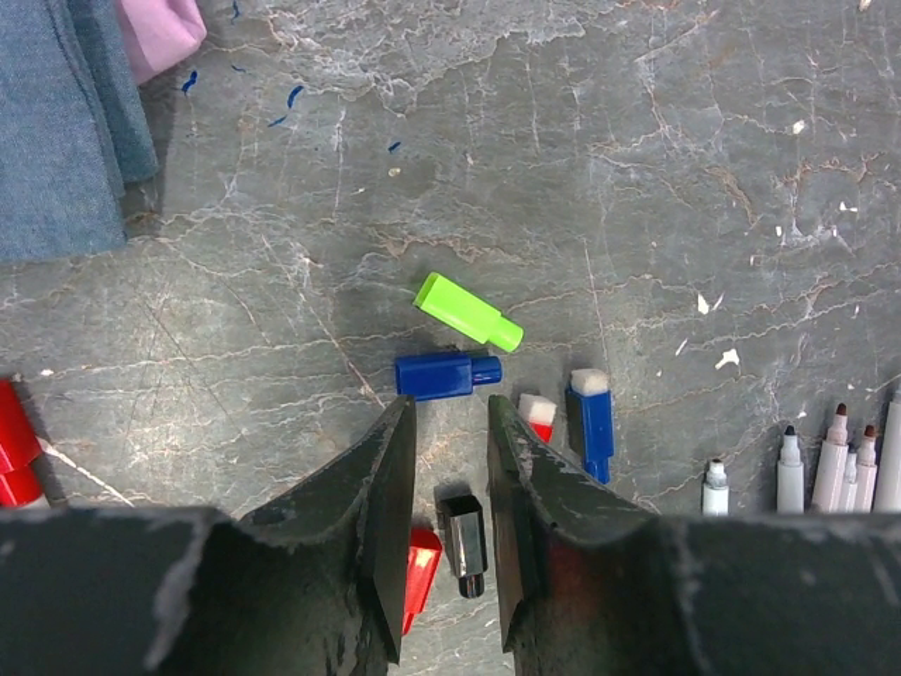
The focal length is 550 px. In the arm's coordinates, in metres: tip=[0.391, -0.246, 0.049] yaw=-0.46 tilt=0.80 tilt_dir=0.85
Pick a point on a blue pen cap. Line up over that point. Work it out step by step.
Blue pen cap: pixel (445, 373)
Where the gripper would land: (433, 391)
Error right in the picture ≈ 0.004 m
Error up in the picture ≈ 0.005 m
Picture right, in the arm's axes = (cos(yaw), sin(yaw)) = (cos(-0.46), sin(-0.46)) = (0.896, -0.444)
Picture up, in the arm's axes = (-sin(yaw), cos(yaw)) = (0.444, 0.896)
Move = error right * picture right + error up * picture up = 0.004 * (0.896, -0.444) + 0.005 * (0.444, 0.896) = (0.006, 0.003) m
Goal = tip + move = (0.391, -0.246) + (0.006, 0.003) = (0.397, -0.243) m
Length of the move = sqrt(0.006^2 + 0.003^2) = 0.007 m
Lined up before moving (within 0.02 m)? 0.007 < 0.02, so yes
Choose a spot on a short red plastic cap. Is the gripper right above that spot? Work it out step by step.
Short red plastic cap: pixel (20, 447)
Where the gripper would land: (433, 391)
Error right in the picture ≈ -0.113 m
Error up in the picture ≈ -0.009 m
Picture right, in the arm's axes = (cos(yaw), sin(yaw)) = (cos(-0.46), sin(-0.46)) = (0.896, -0.444)
Picture up, in the arm's axes = (-sin(yaw), cos(yaw)) = (0.444, 0.896)
Move = error right * picture right + error up * picture up = -0.113 * (0.896, -0.444) + (-0.009) * (0.444, 0.896) = (-0.105, 0.042) m
Goal = tip + move = (0.391, -0.246) + (-0.105, 0.042) = (0.286, -0.204) m
Length of the move = sqrt((-0.105)^2 + 0.042^2) = 0.113 m
Lined up (within 0.02 m)? 0.113 >= 0.02, so no
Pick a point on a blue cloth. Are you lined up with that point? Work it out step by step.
Blue cloth: pixel (73, 126)
Where the gripper would land: (433, 391)
Error right in the picture ≈ -0.086 m
Error up in the picture ≈ 0.069 m
Picture right, in the arm's axes = (cos(yaw), sin(yaw)) = (cos(-0.46), sin(-0.46)) = (0.896, -0.444)
Picture up, in the arm's axes = (-sin(yaw), cos(yaw)) = (0.444, 0.896)
Move = error right * picture right + error up * picture up = -0.086 * (0.896, -0.444) + 0.069 * (0.444, 0.896) = (-0.046, 0.100) m
Goal = tip + move = (0.391, -0.246) + (-0.046, 0.100) = (0.345, -0.146) m
Length of the move = sqrt((-0.046)^2 + 0.100^2) = 0.110 m
Lined up (within 0.02 m)? 0.110 >= 0.02, so no
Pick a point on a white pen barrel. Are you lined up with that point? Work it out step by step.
White pen barrel: pixel (834, 457)
Where the gripper would land: (433, 391)
Error right in the picture ≈ 0.170 m
Error up in the picture ≈ -0.039 m
Picture right, in the arm's axes = (cos(yaw), sin(yaw)) = (cos(-0.46), sin(-0.46)) = (0.896, -0.444)
Picture up, in the arm's axes = (-sin(yaw), cos(yaw)) = (0.444, 0.896)
Move = error right * picture right + error up * picture up = 0.170 * (0.896, -0.444) + (-0.039) * (0.444, 0.896) = (0.135, -0.110) m
Goal = tip + move = (0.391, -0.246) + (0.135, -0.110) = (0.526, -0.356) m
Length of the move = sqrt(0.135^2 + (-0.110)^2) = 0.174 m
Lined up (within 0.02 m)? 0.174 >= 0.02, so no
